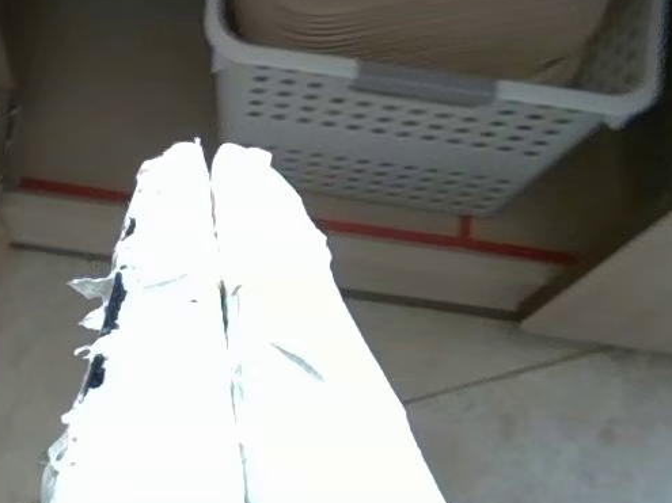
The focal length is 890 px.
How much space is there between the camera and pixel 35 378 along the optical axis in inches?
27.19

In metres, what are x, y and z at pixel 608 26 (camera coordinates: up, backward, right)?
(0.145, -0.614, 0.169)

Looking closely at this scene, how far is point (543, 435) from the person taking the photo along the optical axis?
0.76 meters

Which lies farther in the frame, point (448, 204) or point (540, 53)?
point (448, 204)

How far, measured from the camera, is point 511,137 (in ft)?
1.94

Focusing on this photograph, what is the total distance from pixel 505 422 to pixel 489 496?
2.41 inches

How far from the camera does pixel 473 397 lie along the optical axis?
0.76 metres

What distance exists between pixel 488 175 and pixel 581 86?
0.08 metres

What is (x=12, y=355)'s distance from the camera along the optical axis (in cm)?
69.4

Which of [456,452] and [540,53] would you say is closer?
[540,53]

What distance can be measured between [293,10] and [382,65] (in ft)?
0.20

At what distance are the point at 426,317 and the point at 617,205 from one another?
0.553 feet

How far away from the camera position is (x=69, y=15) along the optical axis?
73.1 centimetres

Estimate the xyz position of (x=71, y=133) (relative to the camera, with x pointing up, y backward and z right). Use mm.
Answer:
(96, -690, -215)

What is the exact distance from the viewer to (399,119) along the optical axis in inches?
22.65

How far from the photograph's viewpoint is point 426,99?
54.8 centimetres

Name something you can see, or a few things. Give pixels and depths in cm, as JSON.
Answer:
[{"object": "white perforated basket", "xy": [432, 125], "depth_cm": 58.1}, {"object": "tiled floor", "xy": [621, 450], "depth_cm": 76.5}]
